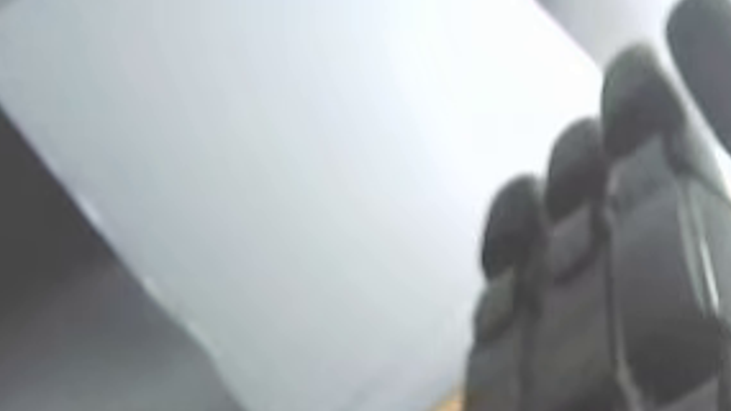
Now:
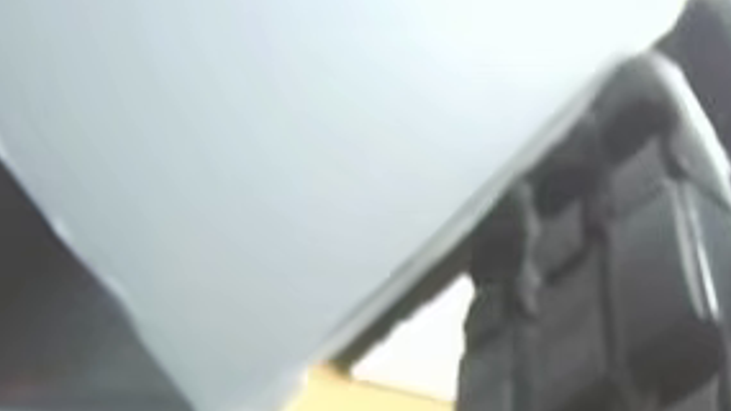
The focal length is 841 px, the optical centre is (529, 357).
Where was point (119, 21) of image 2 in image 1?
[211, 131]
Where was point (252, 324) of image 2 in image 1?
[315, 371]
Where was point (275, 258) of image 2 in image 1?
[338, 323]
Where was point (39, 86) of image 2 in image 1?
[133, 170]
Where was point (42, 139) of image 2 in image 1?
[132, 213]
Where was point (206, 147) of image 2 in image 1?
[283, 235]
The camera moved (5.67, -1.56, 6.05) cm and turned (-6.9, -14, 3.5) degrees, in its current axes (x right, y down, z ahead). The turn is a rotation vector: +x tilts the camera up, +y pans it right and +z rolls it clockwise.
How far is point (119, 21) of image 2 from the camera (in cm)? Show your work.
Same point in image 1: (211, 131)
Lens distortion: small
Corrected for the turn = (211, 131) rotated by (6.9, 14, -3.5) degrees = (407, 49)
Shift in x = 407 − 119 = 288 px
Pixels from centre = 407 − 529 = -122 px
Depth = (focal length × move right − pixels from centre × move ahead) / shift = (841 × 5.67 − (-122) × 6.05) / 288 = (4768.47 − (-738.1)) / 288 = 5506.57 / 288 = 19.1 cm
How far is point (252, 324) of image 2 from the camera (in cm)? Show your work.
Same point in image 1: (315, 371)
Lens distortion: small
Corrected for the turn = (315, 371) rotated by (6.9, 14, -3.5) degrees = (523, 277)
Shift in x = 523 − 252 = 271 px
Pixels from centre = 523 − 529 = -6 px
Depth = (focal length × move right − pixels from centre × move ahead) / shift = (841 × 5.67 − (-6) × 6.05) / 271 = (4768.47 − (-36.3)) / 271 = 4804.77 / 271 = 17.7 cm
